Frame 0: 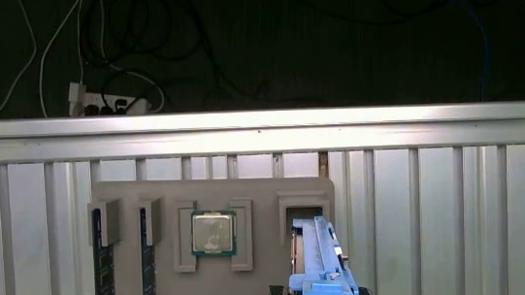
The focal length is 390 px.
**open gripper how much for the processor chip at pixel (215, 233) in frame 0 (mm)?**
35 millimeters

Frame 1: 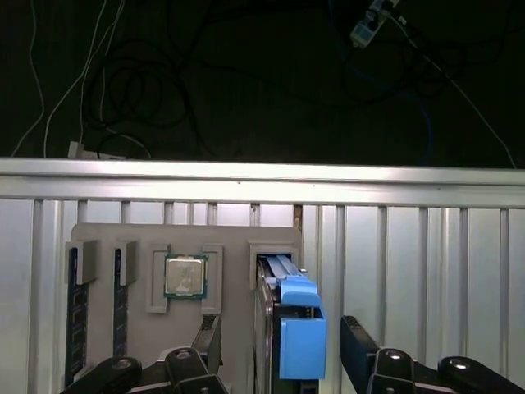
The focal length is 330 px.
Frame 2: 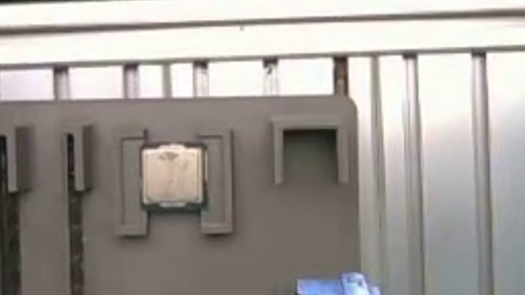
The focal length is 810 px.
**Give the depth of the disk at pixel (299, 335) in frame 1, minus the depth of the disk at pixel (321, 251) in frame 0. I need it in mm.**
-40 millimeters

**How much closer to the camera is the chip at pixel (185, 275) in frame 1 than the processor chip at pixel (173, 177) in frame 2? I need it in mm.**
166 millimeters

